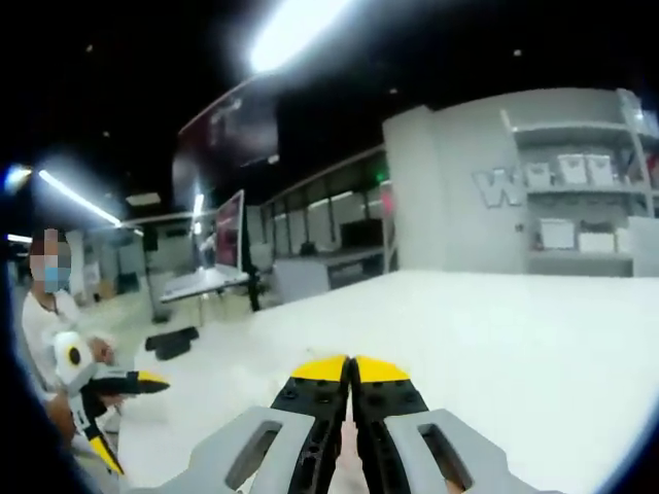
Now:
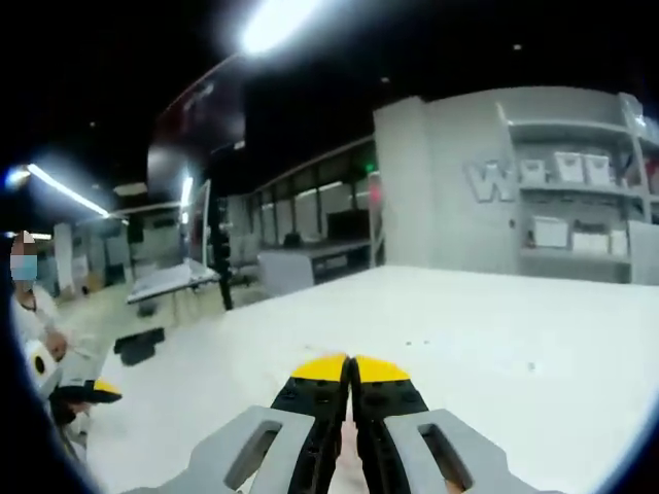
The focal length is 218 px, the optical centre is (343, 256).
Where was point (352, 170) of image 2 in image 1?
[364, 180]
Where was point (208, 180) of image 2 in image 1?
[241, 190]
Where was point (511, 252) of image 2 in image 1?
[520, 256]
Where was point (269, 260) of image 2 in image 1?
[284, 269]
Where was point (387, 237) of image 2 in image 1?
[400, 244]
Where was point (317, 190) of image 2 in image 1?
[329, 201]
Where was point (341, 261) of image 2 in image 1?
[356, 269]
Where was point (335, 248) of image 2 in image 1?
[349, 256]
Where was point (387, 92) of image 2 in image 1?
[396, 102]
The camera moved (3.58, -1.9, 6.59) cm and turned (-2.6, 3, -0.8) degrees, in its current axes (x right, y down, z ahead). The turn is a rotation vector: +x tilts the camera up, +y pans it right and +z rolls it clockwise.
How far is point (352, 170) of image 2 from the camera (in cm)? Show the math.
Match in image 1: (364, 180)
Lens distortion: small
With the camera's turn undone = (364, 180) rotated by (2.6, -3, 0.8) degrees = (354, 169)
Disparity in x = 354 - 352 = 2 px, too small to triangulate
Depth ≈ 344.1 cm
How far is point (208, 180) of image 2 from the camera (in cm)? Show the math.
Match in image 1: (241, 190)
Lens distortion: too large to triangulate
Depth ≈ 47.5 cm
